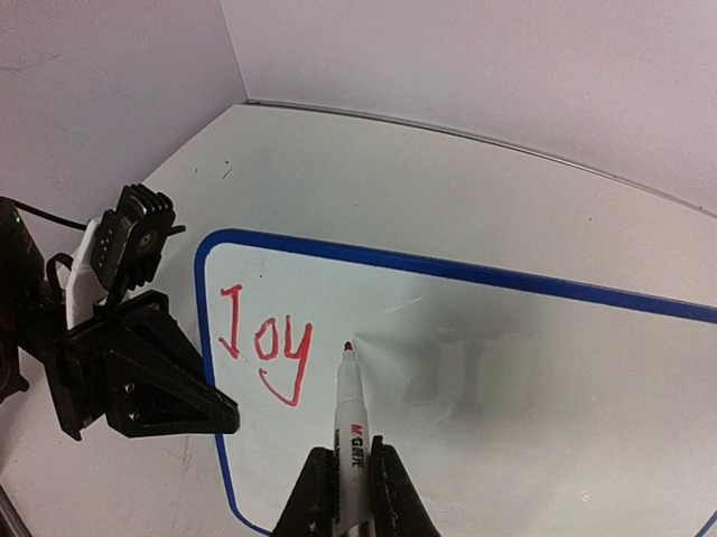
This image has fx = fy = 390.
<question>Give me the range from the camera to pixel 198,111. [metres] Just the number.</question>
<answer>0.646</answer>
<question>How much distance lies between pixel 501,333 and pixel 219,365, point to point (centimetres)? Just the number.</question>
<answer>12.9</answer>
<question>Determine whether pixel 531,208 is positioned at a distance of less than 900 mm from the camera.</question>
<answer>yep</answer>
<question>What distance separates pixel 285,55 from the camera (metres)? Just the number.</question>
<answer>0.617</answer>
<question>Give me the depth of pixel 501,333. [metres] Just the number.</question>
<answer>0.130</answer>
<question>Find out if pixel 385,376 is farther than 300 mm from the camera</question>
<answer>nope</answer>
